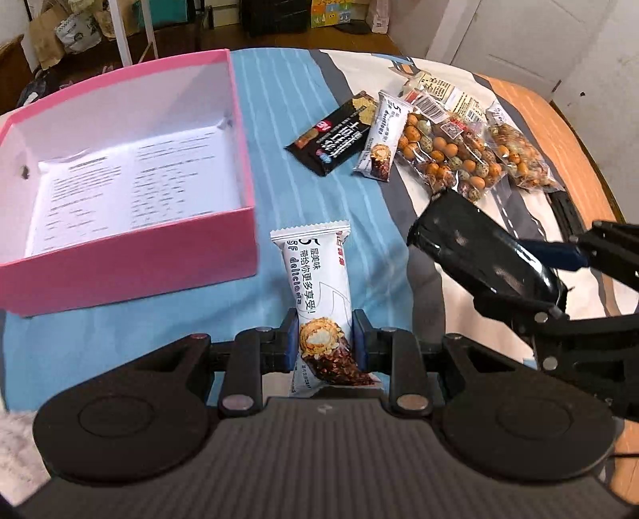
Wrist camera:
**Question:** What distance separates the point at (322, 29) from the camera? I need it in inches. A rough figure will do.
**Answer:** That's 53 inches.

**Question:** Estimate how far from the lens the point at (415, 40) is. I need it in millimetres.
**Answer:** That's 1189 millimetres.

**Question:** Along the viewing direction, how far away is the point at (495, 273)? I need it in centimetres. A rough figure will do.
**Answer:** Roughly 16 centimetres.

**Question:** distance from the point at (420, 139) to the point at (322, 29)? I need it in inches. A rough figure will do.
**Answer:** ~59 inches

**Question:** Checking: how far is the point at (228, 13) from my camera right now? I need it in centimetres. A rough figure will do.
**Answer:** Close to 118 centimetres.

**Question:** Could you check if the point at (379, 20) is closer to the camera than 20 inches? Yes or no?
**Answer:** No

